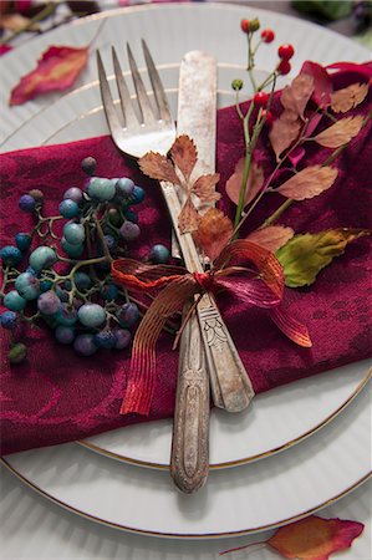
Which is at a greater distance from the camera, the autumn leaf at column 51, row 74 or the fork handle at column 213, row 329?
The autumn leaf.
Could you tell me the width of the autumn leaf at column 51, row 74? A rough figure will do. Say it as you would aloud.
Two centimetres.
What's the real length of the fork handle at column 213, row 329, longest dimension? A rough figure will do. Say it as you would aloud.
Twelve centimetres.
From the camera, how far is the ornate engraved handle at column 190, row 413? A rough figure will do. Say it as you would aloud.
Fifty centimetres.
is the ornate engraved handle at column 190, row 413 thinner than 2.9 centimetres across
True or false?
True.
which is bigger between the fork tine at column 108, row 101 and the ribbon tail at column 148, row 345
The ribbon tail.
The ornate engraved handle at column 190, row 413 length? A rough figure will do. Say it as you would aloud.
Nine centimetres.
